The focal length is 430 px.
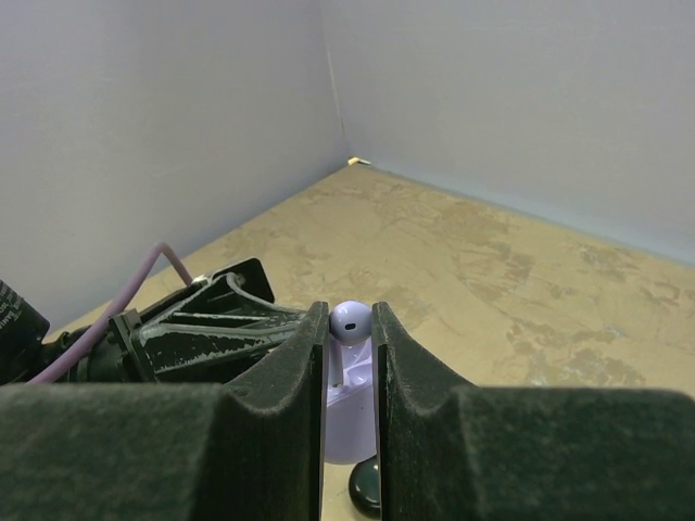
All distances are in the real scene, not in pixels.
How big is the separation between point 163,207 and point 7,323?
512 millimetres

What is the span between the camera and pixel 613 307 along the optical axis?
452 millimetres

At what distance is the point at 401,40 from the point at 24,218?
0.594m

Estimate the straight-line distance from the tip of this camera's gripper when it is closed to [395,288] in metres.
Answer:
0.392

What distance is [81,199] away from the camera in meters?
0.599

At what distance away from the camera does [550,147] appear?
1.855 ft

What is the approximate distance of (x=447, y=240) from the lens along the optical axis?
0.599 m

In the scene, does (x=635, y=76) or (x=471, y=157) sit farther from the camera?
(x=471, y=157)

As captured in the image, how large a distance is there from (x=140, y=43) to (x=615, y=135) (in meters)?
0.627

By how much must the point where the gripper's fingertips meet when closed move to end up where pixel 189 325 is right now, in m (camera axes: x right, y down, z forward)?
(-0.072, 0.010, 0.039)

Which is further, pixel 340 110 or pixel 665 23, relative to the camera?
pixel 340 110

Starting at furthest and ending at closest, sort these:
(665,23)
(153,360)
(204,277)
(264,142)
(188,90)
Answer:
(264,142), (188,90), (665,23), (204,277), (153,360)

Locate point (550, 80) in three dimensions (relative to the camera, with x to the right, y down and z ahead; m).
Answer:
(0.241, -0.229, 0.521)

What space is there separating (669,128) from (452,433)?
1.810 feet

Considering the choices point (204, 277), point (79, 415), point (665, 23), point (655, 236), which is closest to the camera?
point (79, 415)

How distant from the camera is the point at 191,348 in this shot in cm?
18.5

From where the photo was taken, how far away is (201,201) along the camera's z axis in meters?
0.722

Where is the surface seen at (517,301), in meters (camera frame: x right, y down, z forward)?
(0.185, 0.040, 0.484)

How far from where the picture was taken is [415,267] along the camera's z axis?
56.3cm

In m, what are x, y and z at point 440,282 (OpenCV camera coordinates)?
(0.107, 0.021, 0.533)

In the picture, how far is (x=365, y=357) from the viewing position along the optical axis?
156 millimetres

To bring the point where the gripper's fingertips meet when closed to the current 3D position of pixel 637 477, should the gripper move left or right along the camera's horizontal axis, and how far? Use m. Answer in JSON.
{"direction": "right", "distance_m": 0.022}

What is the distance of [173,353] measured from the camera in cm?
18.5

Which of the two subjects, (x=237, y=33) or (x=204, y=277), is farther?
(x=237, y=33)

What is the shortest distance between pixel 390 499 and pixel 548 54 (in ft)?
1.853

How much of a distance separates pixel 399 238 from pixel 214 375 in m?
0.454

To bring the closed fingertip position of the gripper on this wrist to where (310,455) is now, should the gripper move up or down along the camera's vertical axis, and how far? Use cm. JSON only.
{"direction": "down", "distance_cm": 2.1}
